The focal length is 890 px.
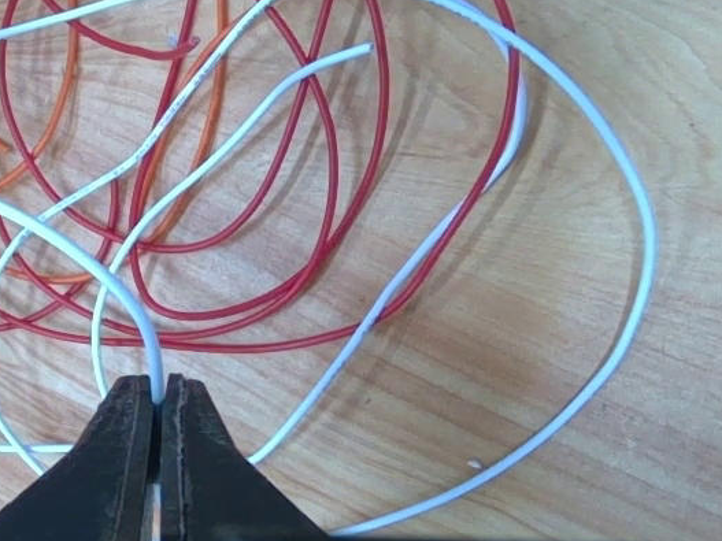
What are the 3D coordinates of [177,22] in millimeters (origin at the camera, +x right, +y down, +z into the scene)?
(-42, -57, 200)

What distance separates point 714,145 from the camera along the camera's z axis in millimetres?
185

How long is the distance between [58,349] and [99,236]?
0.102ft

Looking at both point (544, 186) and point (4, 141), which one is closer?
point (544, 186)

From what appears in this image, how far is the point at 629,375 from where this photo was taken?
0.189 metres

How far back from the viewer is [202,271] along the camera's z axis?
20.3 cm

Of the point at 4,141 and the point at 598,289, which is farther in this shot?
the point at 4,141

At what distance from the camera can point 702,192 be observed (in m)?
0.185

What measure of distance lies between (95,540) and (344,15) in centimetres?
14.4

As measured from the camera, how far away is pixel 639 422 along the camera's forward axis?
0.190m

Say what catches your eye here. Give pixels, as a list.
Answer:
- white cable (156, 396)

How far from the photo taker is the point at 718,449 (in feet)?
0.615

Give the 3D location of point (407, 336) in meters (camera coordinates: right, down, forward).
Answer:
(0.009, 0.014, 0.196)

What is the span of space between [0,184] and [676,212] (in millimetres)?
148

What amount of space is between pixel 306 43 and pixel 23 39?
0.234ft

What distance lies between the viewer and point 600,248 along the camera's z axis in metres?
0.189

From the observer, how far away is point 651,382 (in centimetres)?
18.9
